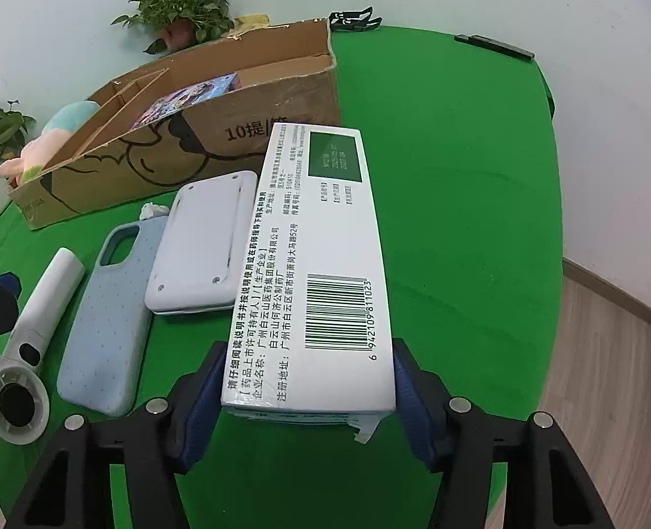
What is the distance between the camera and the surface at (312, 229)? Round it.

Approximately 14 cm

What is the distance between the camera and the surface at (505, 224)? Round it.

Approximately 19 cm

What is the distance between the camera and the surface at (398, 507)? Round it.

Approximately 10 cm

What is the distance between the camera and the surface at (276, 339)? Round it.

Approximately 10 cm

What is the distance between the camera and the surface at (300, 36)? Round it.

Approximately 42 cm

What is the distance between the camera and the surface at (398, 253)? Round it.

Approximately 18 cm

